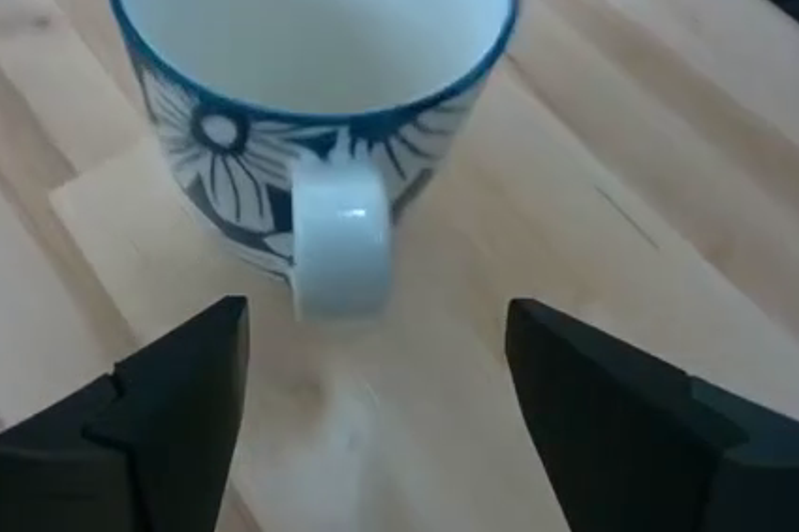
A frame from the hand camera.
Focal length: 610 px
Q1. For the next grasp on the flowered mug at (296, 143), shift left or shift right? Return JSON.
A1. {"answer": "left"}

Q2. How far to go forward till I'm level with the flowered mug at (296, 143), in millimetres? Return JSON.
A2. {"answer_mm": 14}

